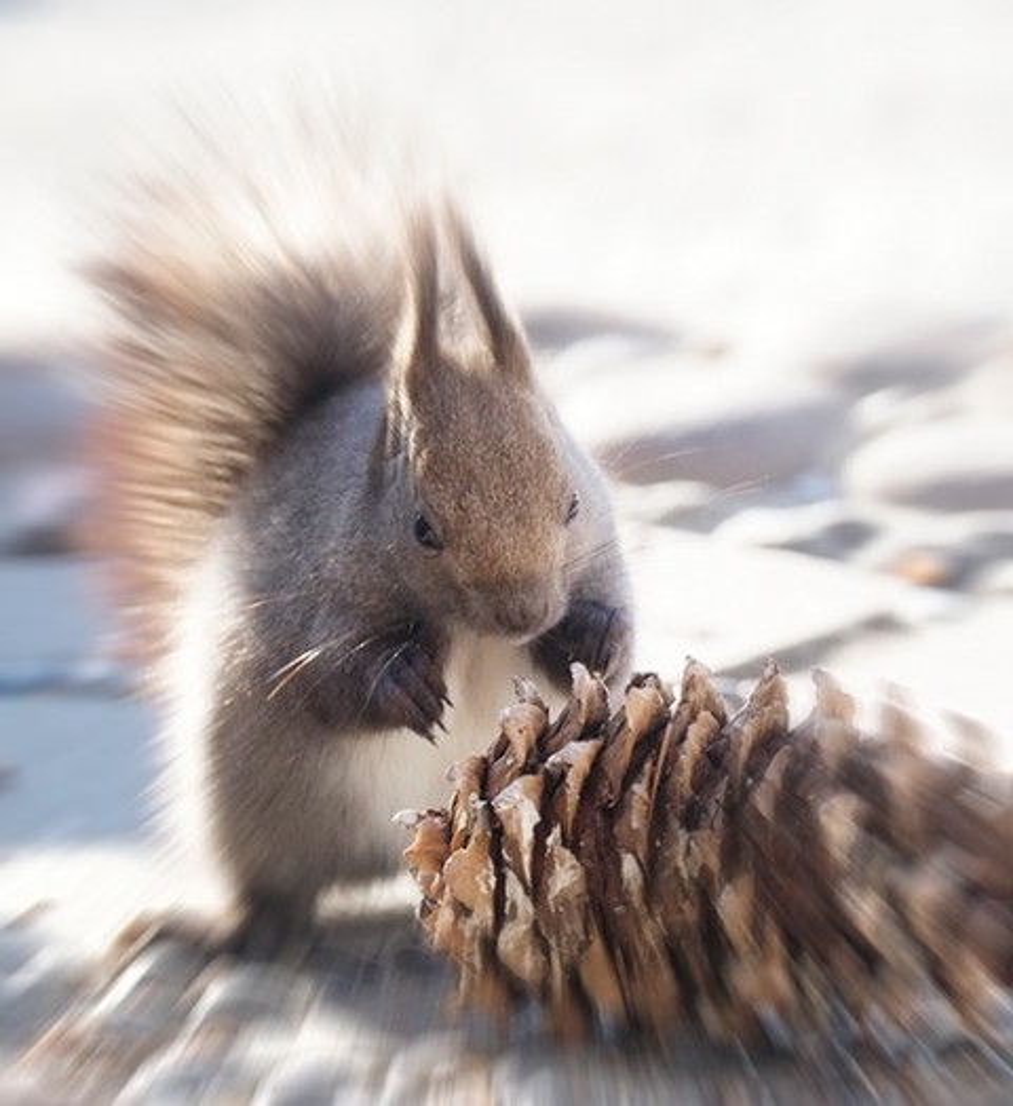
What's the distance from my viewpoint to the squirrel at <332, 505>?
Estimated at 31.1 inches.
